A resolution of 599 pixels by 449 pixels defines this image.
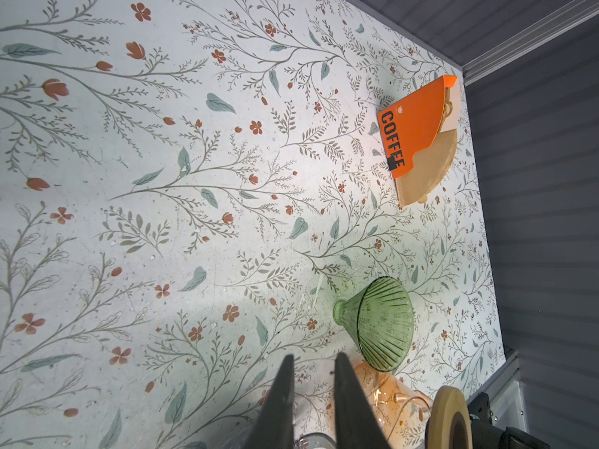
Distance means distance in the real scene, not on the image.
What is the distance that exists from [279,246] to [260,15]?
27.7cm

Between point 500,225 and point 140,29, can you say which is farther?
point 500,225

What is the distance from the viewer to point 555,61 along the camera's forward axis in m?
0.54

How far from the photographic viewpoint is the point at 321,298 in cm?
32.9

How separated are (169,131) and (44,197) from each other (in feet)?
0.35

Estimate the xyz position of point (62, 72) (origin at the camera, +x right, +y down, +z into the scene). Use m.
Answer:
(-0.194, -0.117, 0.220)

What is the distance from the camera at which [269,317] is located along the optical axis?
0.949 feet

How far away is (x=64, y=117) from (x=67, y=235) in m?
0.09

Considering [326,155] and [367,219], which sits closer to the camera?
[326,155]

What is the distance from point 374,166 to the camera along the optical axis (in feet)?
1.36

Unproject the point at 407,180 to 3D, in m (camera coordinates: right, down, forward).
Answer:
(0.183, -0.069, 0.415)

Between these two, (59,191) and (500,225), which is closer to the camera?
(59,191)

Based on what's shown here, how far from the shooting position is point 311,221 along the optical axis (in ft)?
1.10

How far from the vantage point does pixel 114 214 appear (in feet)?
0.74

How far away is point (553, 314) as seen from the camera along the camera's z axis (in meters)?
0.57

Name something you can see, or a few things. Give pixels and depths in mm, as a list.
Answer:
- orange card sleeve (413, 121): 380 mm
- worktop (149, 240): 238 mm

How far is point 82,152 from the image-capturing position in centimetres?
22.0

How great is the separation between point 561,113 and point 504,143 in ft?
0.38
